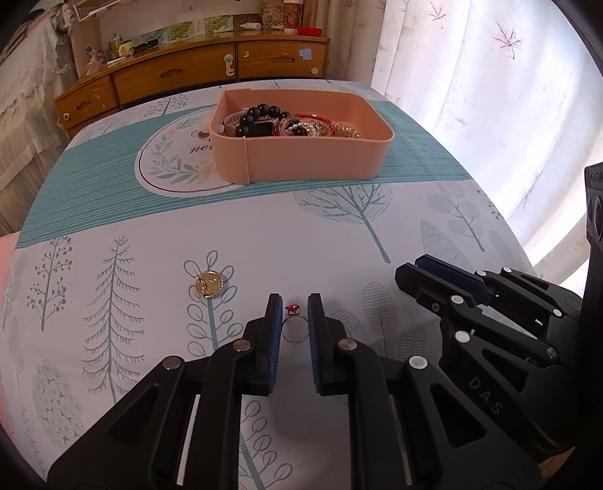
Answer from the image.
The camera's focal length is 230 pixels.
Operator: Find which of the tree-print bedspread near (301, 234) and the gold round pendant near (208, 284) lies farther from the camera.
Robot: tree-print bedspread
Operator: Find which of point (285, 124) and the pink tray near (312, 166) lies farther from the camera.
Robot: point (285, 124)
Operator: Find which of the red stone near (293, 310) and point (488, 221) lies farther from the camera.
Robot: point (488, 221)
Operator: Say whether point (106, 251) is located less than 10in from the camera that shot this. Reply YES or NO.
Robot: YES
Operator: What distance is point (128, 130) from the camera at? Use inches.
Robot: 10.7
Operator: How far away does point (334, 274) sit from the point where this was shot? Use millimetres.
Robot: 156
